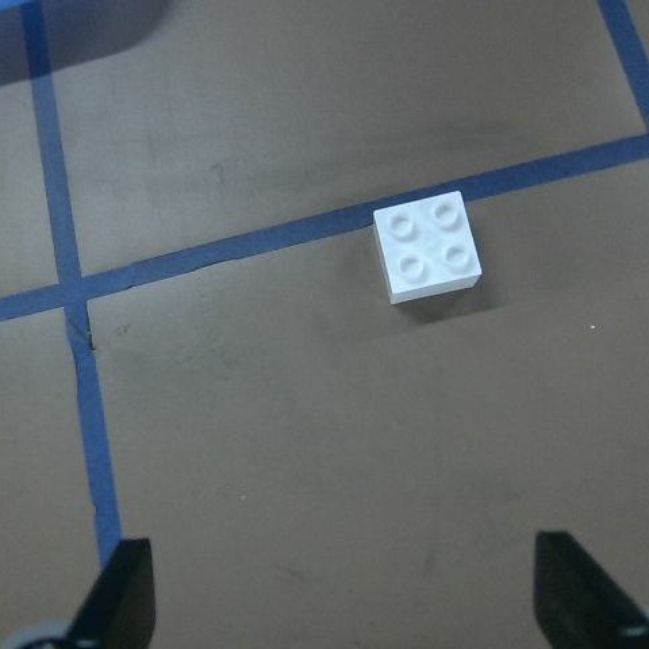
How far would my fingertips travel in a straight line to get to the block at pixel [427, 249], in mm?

It's 111 mm.

